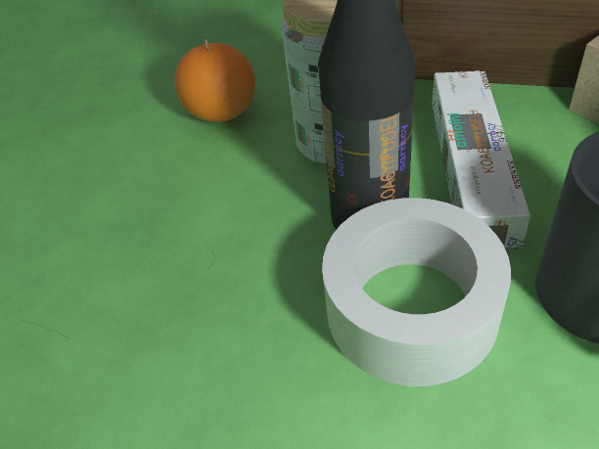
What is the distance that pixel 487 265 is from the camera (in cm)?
36.6

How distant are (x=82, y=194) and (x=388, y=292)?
273mm

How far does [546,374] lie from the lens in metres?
0.36

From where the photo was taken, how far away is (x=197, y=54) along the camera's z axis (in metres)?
0.53

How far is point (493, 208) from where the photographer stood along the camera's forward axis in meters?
0.41

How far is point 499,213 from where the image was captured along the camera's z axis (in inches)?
16.15

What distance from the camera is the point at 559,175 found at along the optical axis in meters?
0.48

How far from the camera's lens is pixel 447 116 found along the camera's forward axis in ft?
1.60

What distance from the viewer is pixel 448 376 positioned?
1.194ft

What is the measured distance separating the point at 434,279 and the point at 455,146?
11.0 centimetres

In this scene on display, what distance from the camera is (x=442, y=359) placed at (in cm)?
34.7

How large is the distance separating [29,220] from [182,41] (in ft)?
0.92

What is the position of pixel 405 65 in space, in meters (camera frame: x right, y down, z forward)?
(0.063, -0.094, 0.353)

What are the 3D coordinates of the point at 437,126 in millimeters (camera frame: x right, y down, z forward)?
(122, -87, 531)

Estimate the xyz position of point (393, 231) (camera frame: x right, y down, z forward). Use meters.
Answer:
(0.064, 0.005, 0.406)
